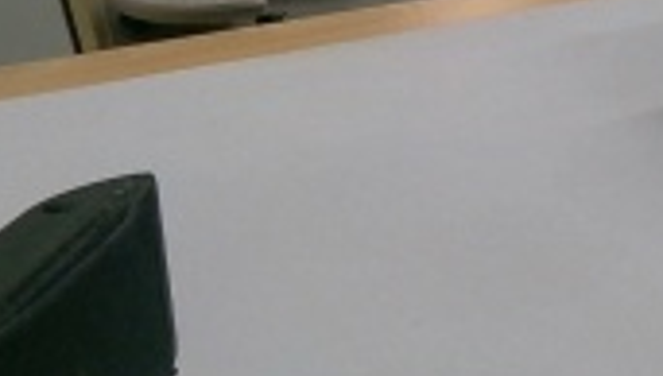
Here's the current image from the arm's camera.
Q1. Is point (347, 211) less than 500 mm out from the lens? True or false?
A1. true

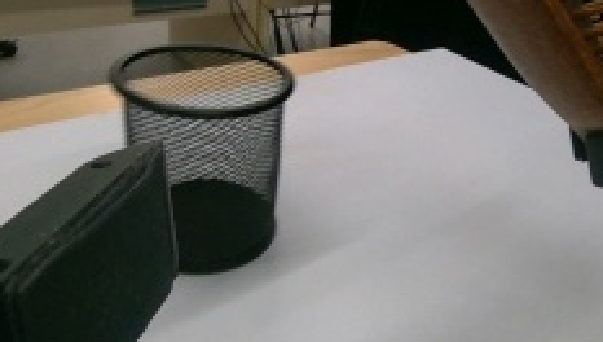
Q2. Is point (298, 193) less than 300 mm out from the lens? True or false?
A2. false

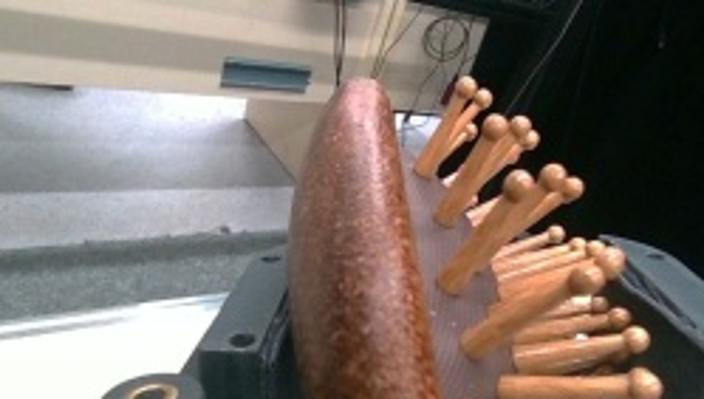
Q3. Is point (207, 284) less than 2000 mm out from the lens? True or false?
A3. true

